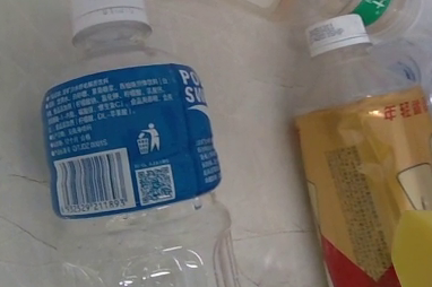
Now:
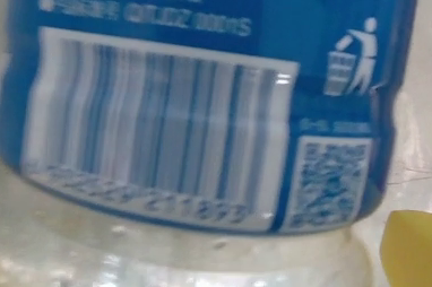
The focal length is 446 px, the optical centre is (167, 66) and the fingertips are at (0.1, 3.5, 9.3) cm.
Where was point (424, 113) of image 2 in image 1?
[252, 197]
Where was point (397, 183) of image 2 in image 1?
[242, 239]
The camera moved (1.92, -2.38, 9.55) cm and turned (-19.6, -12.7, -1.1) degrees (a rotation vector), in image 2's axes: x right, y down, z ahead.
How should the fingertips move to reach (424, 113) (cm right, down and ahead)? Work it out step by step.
Same point in image 1: (252, 197)
Lens distortion: small
Without the rotation = (252, 197) rotated by (19.6, 12.7, 1.1) degrees = (354, 46)
Parallax in x = 354 - 424 = -70 px
Pixels from centre = 354 - 167 = 187 px
Depth = (focal length · move right - pixels from centre · move ahead) / parallax = (446 · 1.92 - 187 · 9.55) / (-70) = (856.32 - 1785.85) / (-70) = -929.53 / (-70) = 13.3 cm
Right of the camera = (x - centre x) · depth / focal length = (424 - 167) · 13.3 / 446 = 7.7 cm
Down from the camera = (y - centre y) · depth / focal length = (113 - 66) · 13.3 / 446 = 1.4 cm
Offset = (right, down, depth) - fingertips = (7.7, 1.4, 13.3) - (0.1, 3.5, 9.3) = (7.6, -2.1, 4.0) cm
Between the fingers? no
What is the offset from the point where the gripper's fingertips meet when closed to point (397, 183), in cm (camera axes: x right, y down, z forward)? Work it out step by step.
Same point in image 1: (242, 239)
Lens distortion: small
Without the rotation = (242, 239) rotated by (19.6, 12.7, 1.1) degrees = (339, 86)
Parallax in y = 86 - 183 = -97 px
Pixels from centre = 86 - 66 = 20 px
Depth = (focal length · move down - pixels from centre · move ahead) / parallax = (446 · (-2.38) - 20 · 9.55) / (-97) = (-1061.48 - 191) / (-97) = -1252.48 / (-97) = 12.9 cm
Right of the camera = (x - centre x) · depth / focal length = (397 - 167) · 12.9 / 446 = 6.7 cm
Down from the camera = (y - centre y) · depth / focal length = (183 - 66) · 12.9 / 446 = 3.4 cm
Offset = (right, down, depth) - fingertips = (6.7, 3.4, 12.9) - (0.1, 3.5, 9.3) = (6.6, -0.1, 3.6) cm
Between the fingers? no
